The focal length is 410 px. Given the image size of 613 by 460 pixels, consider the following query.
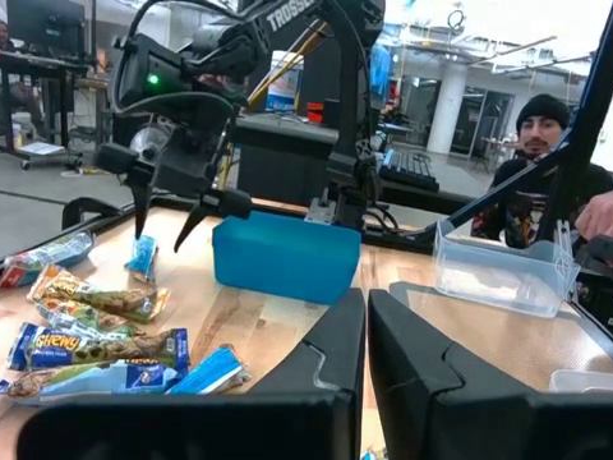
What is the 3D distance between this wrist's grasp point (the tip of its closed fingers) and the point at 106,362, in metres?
0.31

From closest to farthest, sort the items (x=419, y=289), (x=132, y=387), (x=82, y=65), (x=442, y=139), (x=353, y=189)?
(x=132, y=387), (x=419, y=289), (x=353, y=189), (x=82, y=65), (x=442, y=139)

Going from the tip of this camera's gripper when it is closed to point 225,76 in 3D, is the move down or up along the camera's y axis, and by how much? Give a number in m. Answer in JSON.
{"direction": "up", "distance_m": 0.199}

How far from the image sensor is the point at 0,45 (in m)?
3.30

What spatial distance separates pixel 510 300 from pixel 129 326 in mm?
544

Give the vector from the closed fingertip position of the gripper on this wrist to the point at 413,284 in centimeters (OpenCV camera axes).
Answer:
(15.7, 6.8, 55.3)

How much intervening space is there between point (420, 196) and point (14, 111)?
3714mm

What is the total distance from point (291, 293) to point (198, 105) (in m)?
0.26

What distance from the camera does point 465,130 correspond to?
4.13 metres

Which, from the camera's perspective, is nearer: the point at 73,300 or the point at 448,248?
the point at 73,300

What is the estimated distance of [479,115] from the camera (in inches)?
160.17

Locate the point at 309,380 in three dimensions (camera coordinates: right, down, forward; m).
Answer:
(0.001, 0.022, 0.061)

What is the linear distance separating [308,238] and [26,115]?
4.12 meters

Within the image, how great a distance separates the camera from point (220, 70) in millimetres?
476

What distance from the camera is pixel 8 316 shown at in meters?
0.42

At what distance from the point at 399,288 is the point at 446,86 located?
398.2 cm

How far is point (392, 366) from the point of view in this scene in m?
0.08

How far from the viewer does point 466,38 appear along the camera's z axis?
398.7 cm

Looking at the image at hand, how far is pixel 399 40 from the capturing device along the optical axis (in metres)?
4.15

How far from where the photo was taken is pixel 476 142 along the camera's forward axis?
4129mm

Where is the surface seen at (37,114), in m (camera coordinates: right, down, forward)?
(-2.379, -1.024, 3.771)

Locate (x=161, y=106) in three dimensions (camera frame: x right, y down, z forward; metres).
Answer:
(-0.154, -0.131, 0.448)

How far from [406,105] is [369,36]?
3.75 m

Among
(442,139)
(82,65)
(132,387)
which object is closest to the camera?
(132,387)

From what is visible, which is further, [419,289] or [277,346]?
[419,289]

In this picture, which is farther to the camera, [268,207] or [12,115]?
[12,115]

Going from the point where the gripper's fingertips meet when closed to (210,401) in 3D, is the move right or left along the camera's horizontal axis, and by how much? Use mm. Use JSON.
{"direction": "left", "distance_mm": 24}
